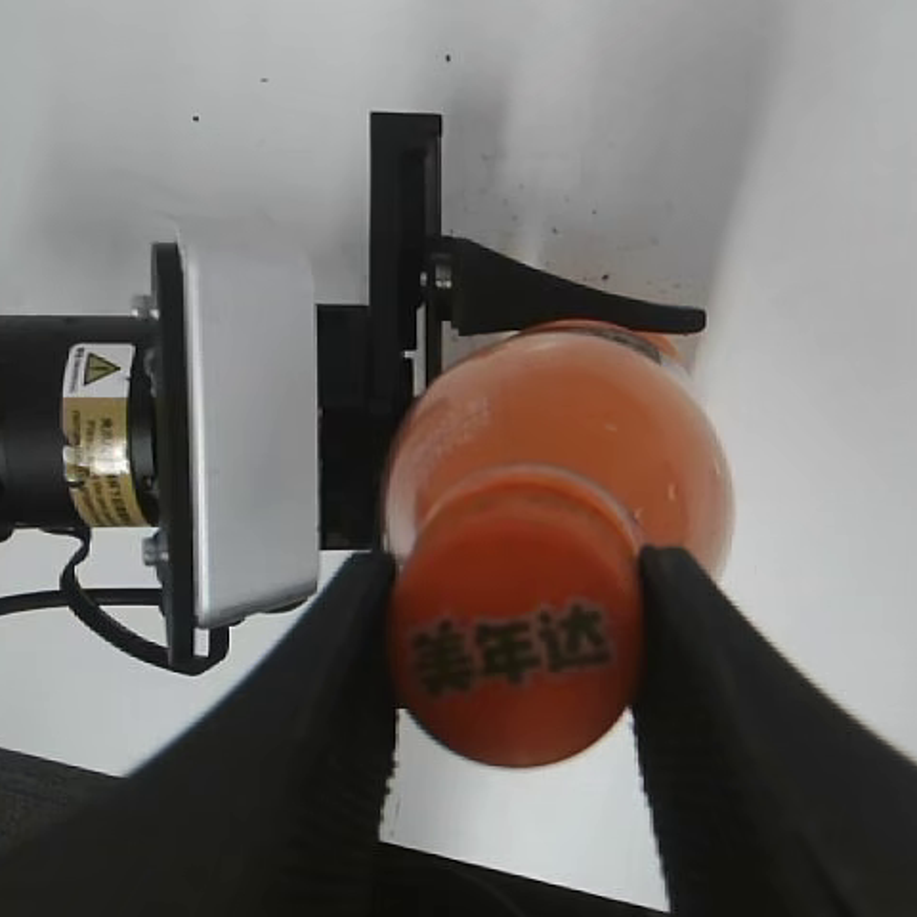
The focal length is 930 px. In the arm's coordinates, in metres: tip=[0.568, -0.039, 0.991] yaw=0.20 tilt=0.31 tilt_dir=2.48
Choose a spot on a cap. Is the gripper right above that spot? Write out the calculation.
Cap: pixel (516, 640)
Where the gripper would land: (521, 619)
Gap right in the image: about 0.004 m
Gap up in the image: about 0.007 m (as if seen from straight overhead; perspective puts the point's pixel below the landing spot)
Image right, in the arm's axes = (cos(yaw), sin(yaw)) = (cos(0.20), sin(0.20)) = (0.980, 0.199)
Image up, in the arm's axes = (-sin(yaw), cos(yaw)) = (-0.199, 0.980)
Move = gap right * image right + gap up * image up = 0.004 * (0.980, 0.199) + 0.007 * (-0.199, 0.980) = (0.003, 0.008) m
Goal = tip + move = (0.568, -0.039) + (0.003, 0.008) = (0.571, -0.031) m
Distance to move = sqrt(0.003^2 + 0.008^2) = 0.009 m
Lined up (within 0.02 m)? 0.009 < 0.02, so yes
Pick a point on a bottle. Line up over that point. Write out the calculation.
Bottle: pixel (660, 461)
Where the gripper would land: (521, 619)
Gap right in the image: about 0.017 m
Gap up in the image: about 0.017 m
Image right, in the arm's axes = (cos(yaw), sin(yaw)) = (cos(0.20), sin(0.20)) = (0.980, 0.199)
Image up, in the arm's axes = (-sin(yaw), cos(yaw)) = (-0.199, 0.980)
Move = gap right * image right + gap up * image up = 0.017 * (0.980, 0.199) + 0.017 * (-0.199, 0.980) = (0.013, 0.020) m
Goal = tip + move = (0.568, -0.039) + (0.013, 0.020) = (0.581, -0.019) m
Distance to move = sqrt(0.013^2 + 0.020^2) = 0.024 m
Lined up before moving (within 0.02 m)? 0.024 >= 0.02, so no
